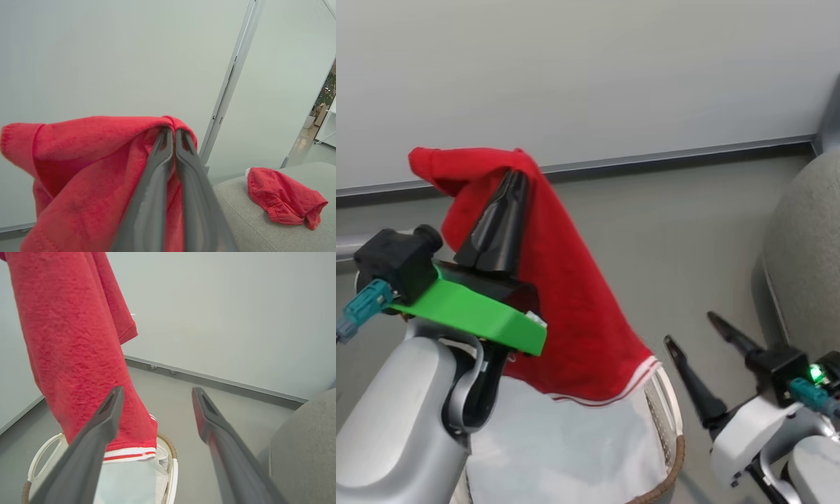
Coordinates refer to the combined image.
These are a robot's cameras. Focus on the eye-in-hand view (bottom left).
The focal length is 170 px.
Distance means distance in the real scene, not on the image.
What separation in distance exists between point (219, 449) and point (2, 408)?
2.162 ft

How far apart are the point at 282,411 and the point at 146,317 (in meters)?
0.632

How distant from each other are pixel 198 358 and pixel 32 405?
0.638m

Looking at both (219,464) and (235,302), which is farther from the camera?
(235,302)

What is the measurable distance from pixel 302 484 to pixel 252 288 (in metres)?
0.466

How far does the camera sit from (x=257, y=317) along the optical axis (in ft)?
1.741

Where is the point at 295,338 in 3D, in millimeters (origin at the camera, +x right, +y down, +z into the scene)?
(374, -118, 533)

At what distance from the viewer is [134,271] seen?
21.80 inches

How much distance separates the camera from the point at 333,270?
0.414m

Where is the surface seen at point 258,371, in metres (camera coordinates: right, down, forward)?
(0.319, -0.023, 0.637)

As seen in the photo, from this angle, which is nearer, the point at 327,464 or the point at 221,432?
the point at 221,432

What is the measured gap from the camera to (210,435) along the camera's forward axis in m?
0.079

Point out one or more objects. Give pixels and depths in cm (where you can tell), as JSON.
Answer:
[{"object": "white liner", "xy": [129, 483]}, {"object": "basket", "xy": [172, 469], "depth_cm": 36.5}, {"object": "garment", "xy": [81, 357]}]

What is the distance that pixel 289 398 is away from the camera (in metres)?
0.659

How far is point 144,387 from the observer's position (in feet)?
2.483

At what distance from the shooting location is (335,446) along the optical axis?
263mm

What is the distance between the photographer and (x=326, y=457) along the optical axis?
265 mm
